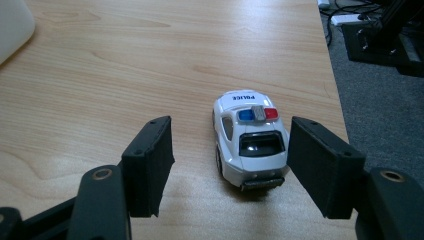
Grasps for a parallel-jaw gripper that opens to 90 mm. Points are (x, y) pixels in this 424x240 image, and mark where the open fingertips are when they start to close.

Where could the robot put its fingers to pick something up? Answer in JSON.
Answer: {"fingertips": [[196, 137], [292, 137]]}

